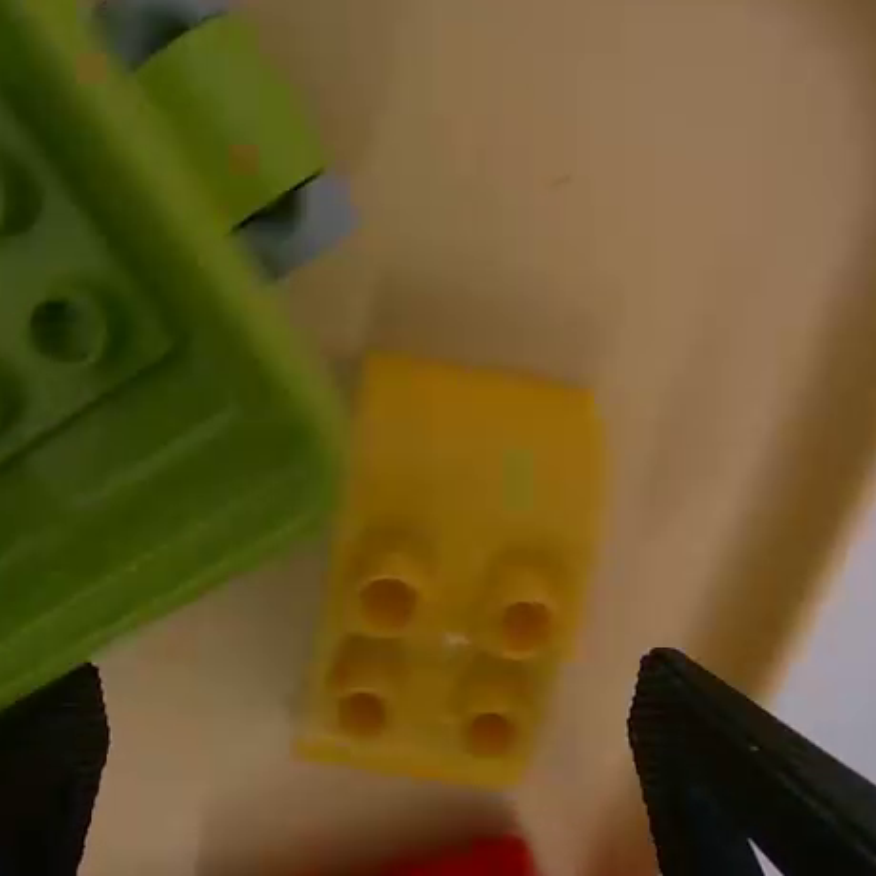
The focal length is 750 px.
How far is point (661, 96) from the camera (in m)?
0.10
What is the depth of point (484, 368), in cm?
10.7
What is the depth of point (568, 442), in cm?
9.7
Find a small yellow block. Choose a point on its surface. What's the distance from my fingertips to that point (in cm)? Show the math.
Where the fingertips would meet: at (370, 695), depth ≈ 9.5 cm
Small yellow block: at (475, 486), depth ≈ 9.4 cm
Ahead = object depth - fingertip depth = 9.4 - 9.5 = -0.1 cm
Right of the fingertips ≈ 1.3 cm
Down from the fingertips ≈ -2.7 cm
Total distance = √(ahead² + right² + down²) = √((-0.1)² + 1.3² + (-2.7)²) = 3.0 cm
